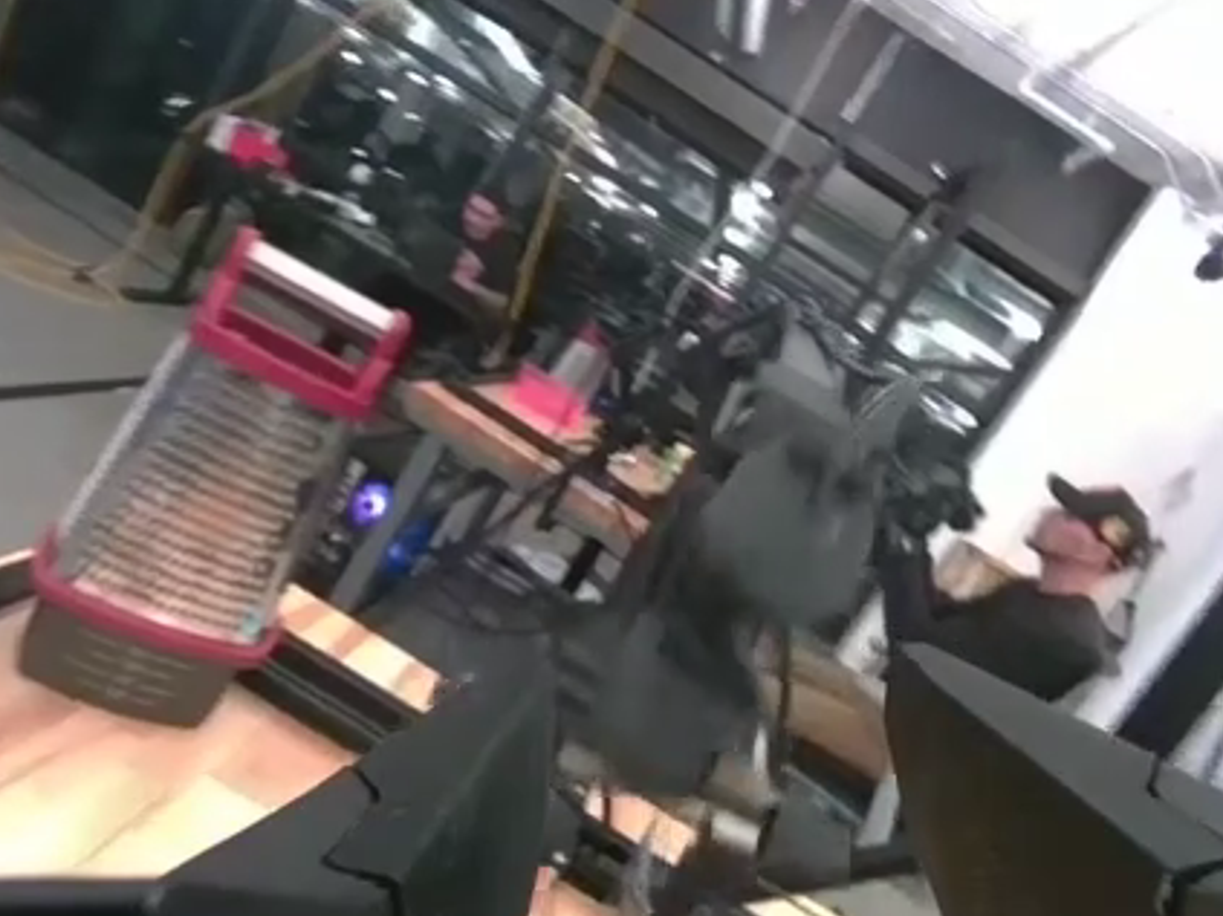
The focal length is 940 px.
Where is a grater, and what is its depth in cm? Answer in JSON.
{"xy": [163, 564], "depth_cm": 57.7}
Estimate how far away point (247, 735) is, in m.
0.656
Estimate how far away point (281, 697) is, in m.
0.704
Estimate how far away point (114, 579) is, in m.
0.570
